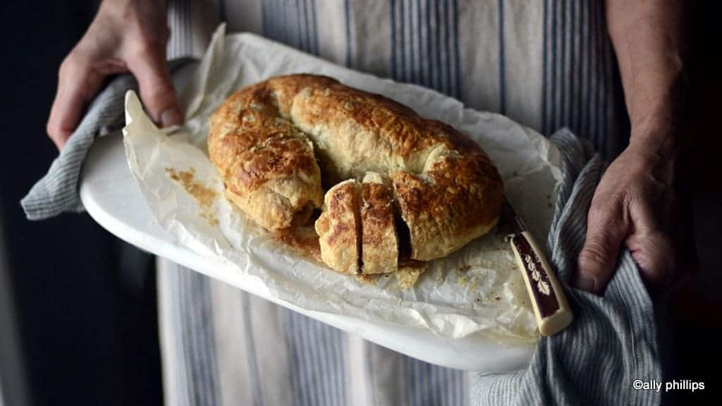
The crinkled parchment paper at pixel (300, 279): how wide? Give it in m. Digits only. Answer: 0.258
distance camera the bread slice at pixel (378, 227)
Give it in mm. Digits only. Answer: 1009
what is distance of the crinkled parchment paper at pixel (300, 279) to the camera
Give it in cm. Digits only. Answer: 104.0
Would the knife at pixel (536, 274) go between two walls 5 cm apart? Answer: Yep
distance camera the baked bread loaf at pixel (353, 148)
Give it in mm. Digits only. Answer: 1088
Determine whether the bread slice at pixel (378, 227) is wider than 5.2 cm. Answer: Nope
